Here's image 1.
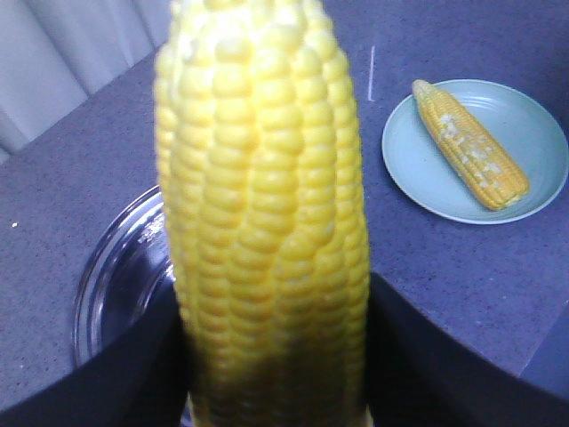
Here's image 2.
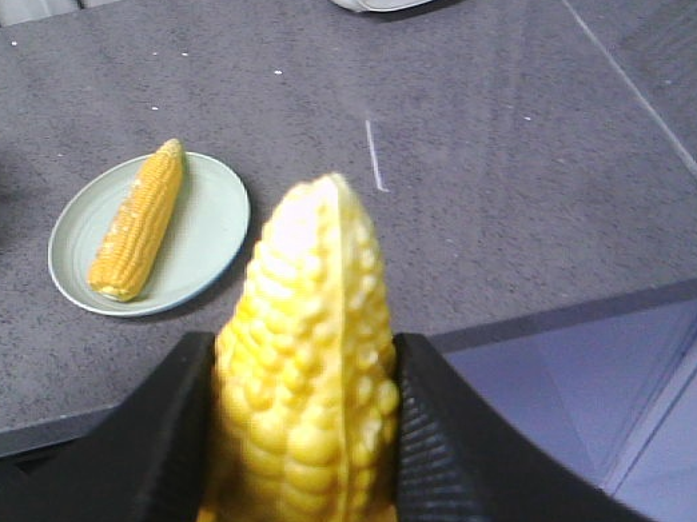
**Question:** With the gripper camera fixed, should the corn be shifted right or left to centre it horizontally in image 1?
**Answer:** Left.

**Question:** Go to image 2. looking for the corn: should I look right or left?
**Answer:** Left.

